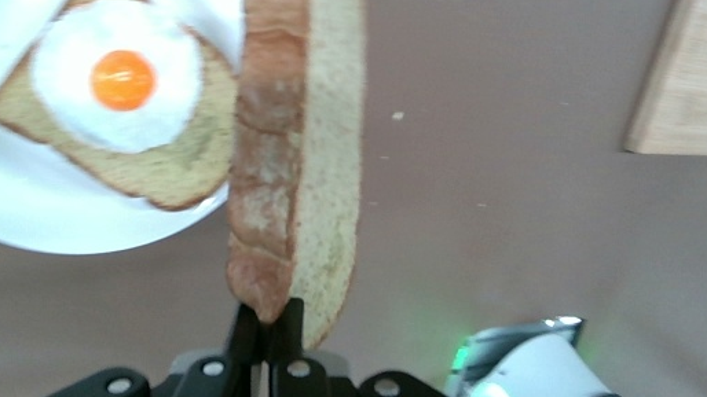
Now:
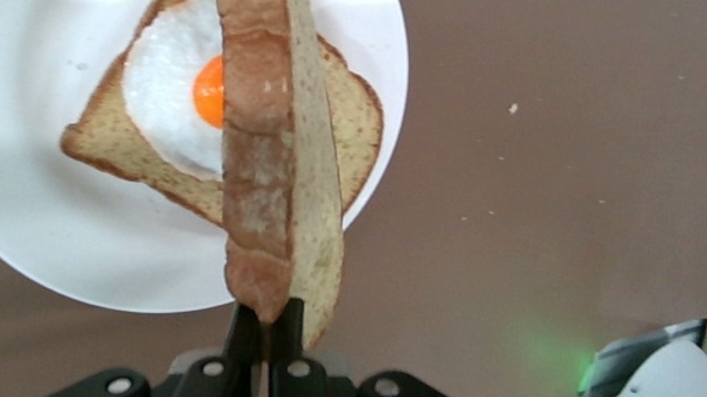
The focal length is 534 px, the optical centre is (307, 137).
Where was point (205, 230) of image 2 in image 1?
[102, 190]
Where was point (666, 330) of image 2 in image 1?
[541, 324]
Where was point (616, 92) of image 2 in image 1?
[500, 111]
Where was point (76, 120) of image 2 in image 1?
out of view
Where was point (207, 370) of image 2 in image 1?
on the gripper
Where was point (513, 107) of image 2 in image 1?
[398, 115]
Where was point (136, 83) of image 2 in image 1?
[46, 65]
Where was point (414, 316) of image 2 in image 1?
hidden
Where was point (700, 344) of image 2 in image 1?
[573, 340]
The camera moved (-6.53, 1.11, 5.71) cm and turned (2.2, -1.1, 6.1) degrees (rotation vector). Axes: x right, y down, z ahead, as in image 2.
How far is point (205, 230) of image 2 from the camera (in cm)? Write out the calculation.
In image 1: (102, 190)
Lens distortion: small
Without the rotation = (102, 190) rotated by (-2.2, 1.1, -6.1) degrees = (120, 231)
Parallax in x = 120 - 205 = -85 px
Pixels from centre = 120 - 307 = -187 px
Depth = (focal length * move right - pixels from centre * move ahead) / parallax = (534 * (-6.53) - (-187) * 5.71) / (-85) = (-3487.02 - (-1067.77)) / (-85) = -2419.25 / (-85) = 28.5 cm
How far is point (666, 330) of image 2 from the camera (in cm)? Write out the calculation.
In image 1: (541, 324)
Lens distortion: small
Without the rotation = (541, 324) rotated by (-2.2, 1.1, -6.1) degrees = (577, 322)
Parallax in x = 577 - 666 = -89 px
Pixels from centre = 577 - 307 = 270 px
Depth = (focal length * move right - pixels from centre * move ahead) / parallax = (534 * (-6.53) - 270 * 5.71) / (-89) = (-3487.02 - 1541.7) / (-89) = -5028.72 / (-89) = 56.5 cm
